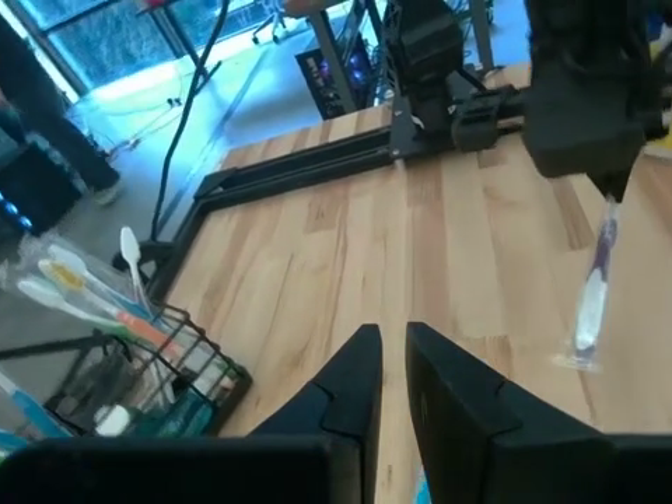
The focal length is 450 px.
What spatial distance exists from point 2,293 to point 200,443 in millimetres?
3405

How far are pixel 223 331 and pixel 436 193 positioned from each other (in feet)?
0.932

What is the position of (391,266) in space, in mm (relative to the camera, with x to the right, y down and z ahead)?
(57, 15, 465)

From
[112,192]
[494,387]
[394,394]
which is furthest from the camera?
[112,192]

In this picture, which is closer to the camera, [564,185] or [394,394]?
[394,394]

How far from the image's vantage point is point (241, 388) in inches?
16.33

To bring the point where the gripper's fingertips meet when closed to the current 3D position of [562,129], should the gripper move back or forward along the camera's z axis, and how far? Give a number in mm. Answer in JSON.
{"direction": "forward", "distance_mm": 113}

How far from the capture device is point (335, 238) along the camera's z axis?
0.535 meters

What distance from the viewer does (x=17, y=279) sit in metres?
0.342

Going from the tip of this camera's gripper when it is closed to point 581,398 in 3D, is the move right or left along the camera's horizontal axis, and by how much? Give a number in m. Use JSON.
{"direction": "right", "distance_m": 0.153}

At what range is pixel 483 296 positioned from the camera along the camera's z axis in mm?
393

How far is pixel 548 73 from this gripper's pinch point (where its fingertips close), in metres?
0.200

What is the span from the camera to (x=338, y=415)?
0.063 metres

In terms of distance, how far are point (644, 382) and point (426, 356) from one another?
287 mm

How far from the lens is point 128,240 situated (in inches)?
15.85

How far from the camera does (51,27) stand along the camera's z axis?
4.581 meters

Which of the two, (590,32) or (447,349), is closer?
(447,349)

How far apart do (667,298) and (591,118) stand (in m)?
0.192

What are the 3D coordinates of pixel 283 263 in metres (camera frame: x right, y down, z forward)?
(-0.061, 0.014, 0.540)

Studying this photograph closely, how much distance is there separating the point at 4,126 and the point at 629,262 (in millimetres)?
4209

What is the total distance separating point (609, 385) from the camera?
0.977ft

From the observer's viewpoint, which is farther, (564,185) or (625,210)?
(564,185)

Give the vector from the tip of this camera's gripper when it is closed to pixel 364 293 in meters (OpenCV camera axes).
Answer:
(0.014, 0.021, 0.344)

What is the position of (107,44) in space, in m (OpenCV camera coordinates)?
(-2.323, -2.115, 4.684)

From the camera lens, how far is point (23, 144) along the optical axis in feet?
10.856

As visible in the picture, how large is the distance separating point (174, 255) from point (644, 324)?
0.537 meters

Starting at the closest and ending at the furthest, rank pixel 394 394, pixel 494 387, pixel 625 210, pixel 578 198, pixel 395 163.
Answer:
pixel 494 387 < pixel 394 394 < pixel 625 210 < pixel 578 198 < pixel 395 163
